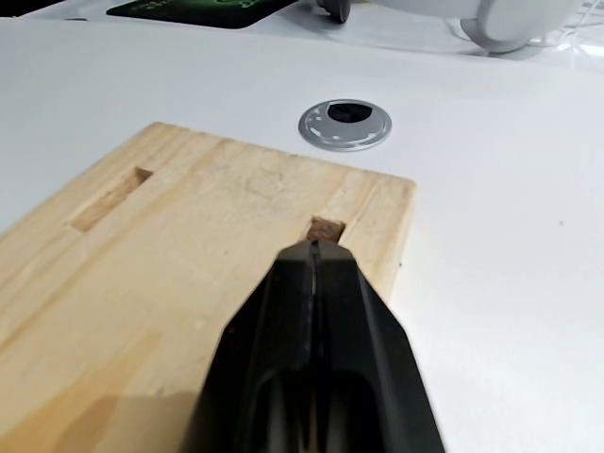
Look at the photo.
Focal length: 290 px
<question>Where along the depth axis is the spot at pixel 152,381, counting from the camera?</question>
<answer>Roughly 3.1 inches.</answer>
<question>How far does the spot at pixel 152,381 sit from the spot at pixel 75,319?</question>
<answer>Roughly 1.4 inches.</answer>
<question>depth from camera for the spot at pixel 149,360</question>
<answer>Roughly 3.3 inches.</answer>
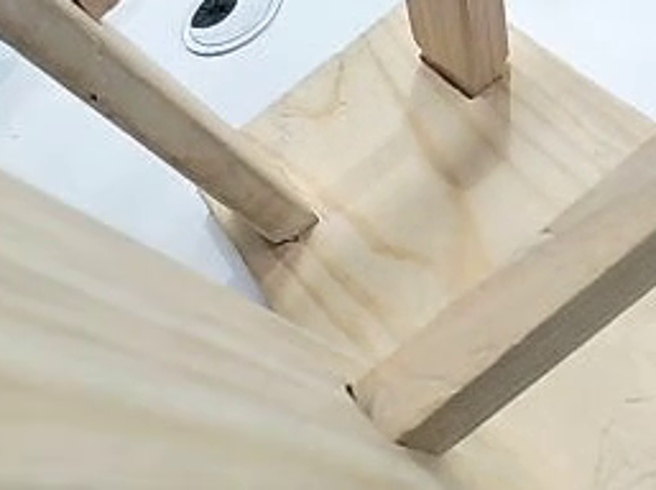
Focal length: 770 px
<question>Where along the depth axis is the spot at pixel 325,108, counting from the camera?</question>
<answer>Roughly 13.1 inches.</answer>
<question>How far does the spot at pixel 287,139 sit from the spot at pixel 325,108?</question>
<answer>Roughly 0.8 inches.</answer>
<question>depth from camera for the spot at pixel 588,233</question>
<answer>Roughly 4.1 inches.</answer>
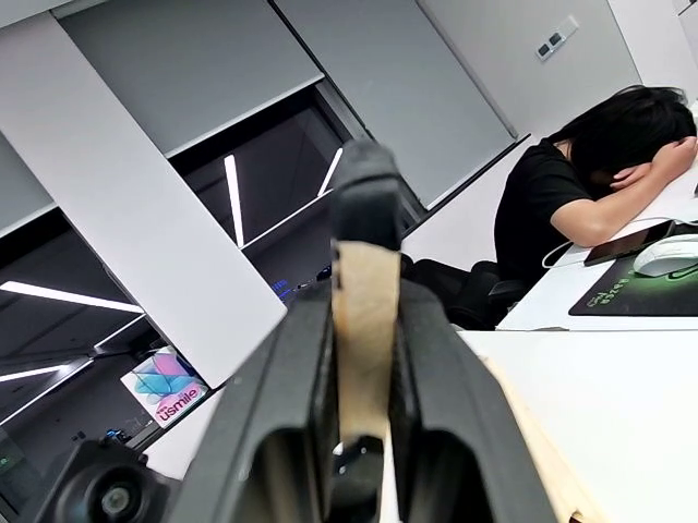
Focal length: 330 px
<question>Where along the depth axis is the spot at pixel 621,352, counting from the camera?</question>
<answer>Roughly 18.2 inches.</answer>
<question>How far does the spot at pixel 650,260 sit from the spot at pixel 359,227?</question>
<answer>Roughly 27.5 inches.</answer>
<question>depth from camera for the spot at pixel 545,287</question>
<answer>Roughly 30.7 inches.</answer>
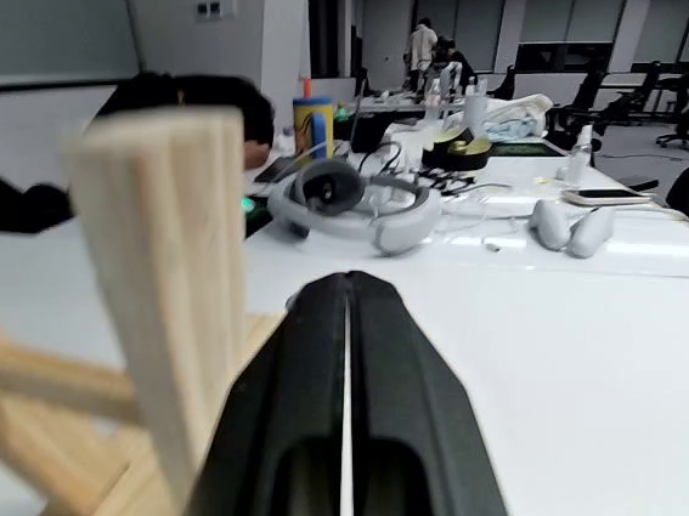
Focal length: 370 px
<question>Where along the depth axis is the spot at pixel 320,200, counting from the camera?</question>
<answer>Roughly 28.5 inches.</answer>
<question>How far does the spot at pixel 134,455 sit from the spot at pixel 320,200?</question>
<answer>Roughly 21.5 inches.</answer>
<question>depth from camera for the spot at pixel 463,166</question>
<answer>Roughly 42.3 inches.</answer>
